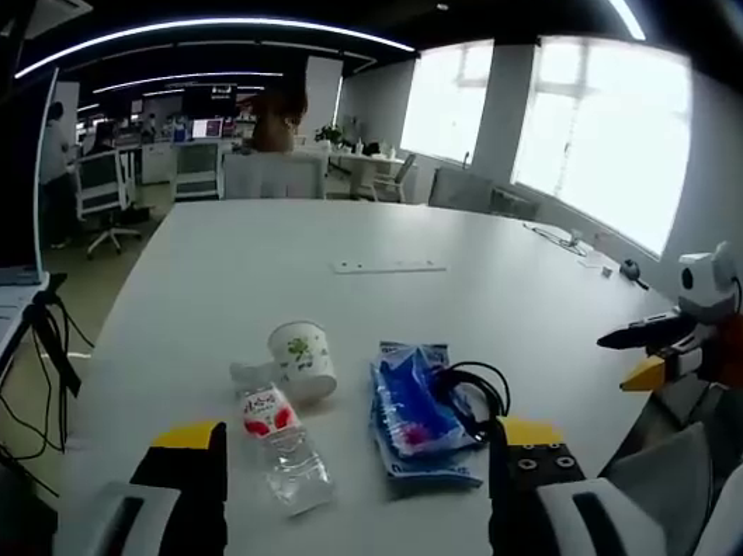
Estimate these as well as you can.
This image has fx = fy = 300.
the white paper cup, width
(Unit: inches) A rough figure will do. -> About 2 inches.
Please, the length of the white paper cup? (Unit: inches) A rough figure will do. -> About 4 inches.
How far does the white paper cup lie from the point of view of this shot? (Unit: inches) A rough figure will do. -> About 13 inches.
